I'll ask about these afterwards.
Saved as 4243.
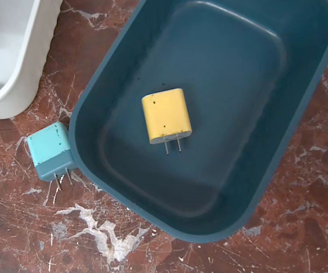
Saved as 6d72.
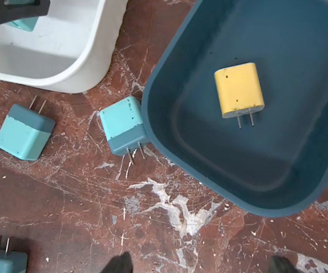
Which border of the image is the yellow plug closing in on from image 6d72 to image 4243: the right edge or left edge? left edge
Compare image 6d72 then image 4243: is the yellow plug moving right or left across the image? left
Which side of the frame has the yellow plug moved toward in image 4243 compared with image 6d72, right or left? left
